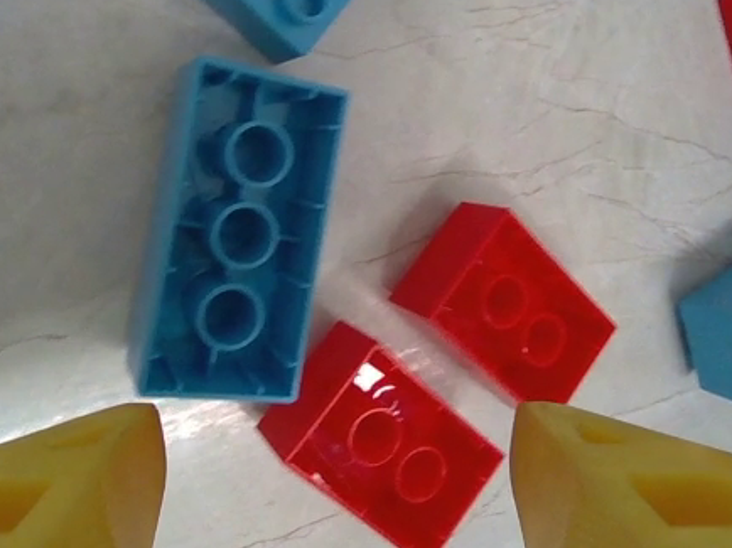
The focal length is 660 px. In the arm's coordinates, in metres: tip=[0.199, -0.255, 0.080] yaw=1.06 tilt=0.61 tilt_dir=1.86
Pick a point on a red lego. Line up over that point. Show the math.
Red lego: at (380, 440)
Where the gripper would land: (243, 362)
Offset right in the image ≈ 0.031 m
Offset up in the image ≈ -0.022 m
Image right, in the arm's axes = (cos(yaw), sin(yaw)) = (cos(1.06), sin(1.06)) = (0.489, 0.872)
Image up, in the arm's axes = (-sin(yaw), cos(yaw)) = (-0.872, 0.489)
Move = offset right · image right + offset up · image up = 0.031 · (0.489, 0.872) + (-0.022) · (-0.872, 0.489) = (0.034, 0.016) m
Target = tip + move = (0.199, -0.255) + (0.034, 0.016) = (0.233, -0.239) m
Length of the move = √(0.034² + 0.016²) = 0.038 m
Lined up before moving (within 0.02 m)? 0.038 ≥ 0.02, so no
